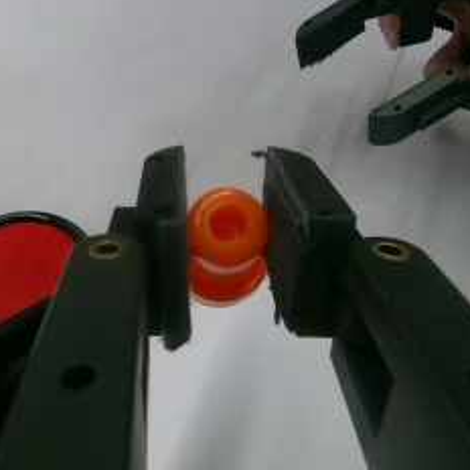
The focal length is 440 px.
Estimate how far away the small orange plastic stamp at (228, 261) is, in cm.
11.1
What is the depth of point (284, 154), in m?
0.109
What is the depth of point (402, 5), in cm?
22.5
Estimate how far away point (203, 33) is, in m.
0.355
